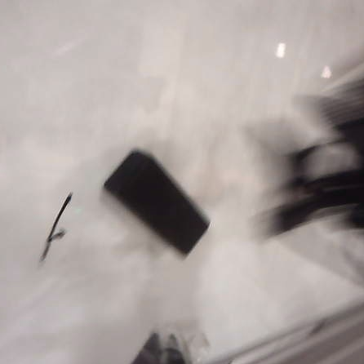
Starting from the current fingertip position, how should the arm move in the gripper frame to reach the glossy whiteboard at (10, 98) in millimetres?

The three-part move needed to put the fingertips on the glossy whiteboard at (10, 98) is 132mm left, 9mm up and 213mm forward.

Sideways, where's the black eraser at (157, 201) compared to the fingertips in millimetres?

Laterally, the black eraser at (157, 201) lies away from the gripper tips by 34mm left.

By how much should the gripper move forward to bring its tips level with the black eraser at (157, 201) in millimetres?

Moving straight along its axis, the tool tip reaches the level of the black eraser at (157, 201) after 269mm.

